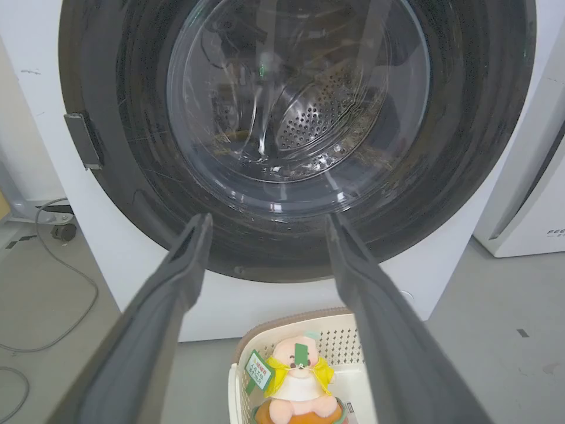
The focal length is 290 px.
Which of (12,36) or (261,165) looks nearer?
(12,36)

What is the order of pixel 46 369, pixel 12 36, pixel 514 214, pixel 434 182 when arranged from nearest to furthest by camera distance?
pixel 12 36 < pixel 434 182 < pixel 46 369 < pixel 514 214

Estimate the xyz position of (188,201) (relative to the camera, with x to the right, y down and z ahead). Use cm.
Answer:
(-12.4, -1.4, 37.3)

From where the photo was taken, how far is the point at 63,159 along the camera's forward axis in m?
0.335

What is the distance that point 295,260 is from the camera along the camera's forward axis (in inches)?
16.74

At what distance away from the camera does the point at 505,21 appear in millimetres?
265

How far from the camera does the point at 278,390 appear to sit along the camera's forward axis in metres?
0.426

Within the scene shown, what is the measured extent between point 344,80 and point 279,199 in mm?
184

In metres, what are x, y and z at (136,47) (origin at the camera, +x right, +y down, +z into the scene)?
(-0.146, -0.165, 0.274)

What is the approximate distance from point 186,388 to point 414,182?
1.766ft

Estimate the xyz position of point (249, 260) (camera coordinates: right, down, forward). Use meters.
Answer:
(-0.049, 0.070, 0.418)

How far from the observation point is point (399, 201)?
39.3 cm

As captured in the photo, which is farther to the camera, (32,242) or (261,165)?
(32,242)

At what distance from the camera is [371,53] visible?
334 millimetres

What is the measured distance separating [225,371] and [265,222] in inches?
13.42

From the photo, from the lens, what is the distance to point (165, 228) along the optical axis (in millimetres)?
372

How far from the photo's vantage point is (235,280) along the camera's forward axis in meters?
0.485

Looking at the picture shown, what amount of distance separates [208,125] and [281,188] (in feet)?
0.455

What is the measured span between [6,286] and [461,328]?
114.4cm

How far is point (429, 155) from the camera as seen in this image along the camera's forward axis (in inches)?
14.18

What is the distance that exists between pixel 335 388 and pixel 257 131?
47.7cm

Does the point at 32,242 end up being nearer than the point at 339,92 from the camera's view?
No

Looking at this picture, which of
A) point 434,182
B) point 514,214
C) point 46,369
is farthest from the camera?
point 514,214
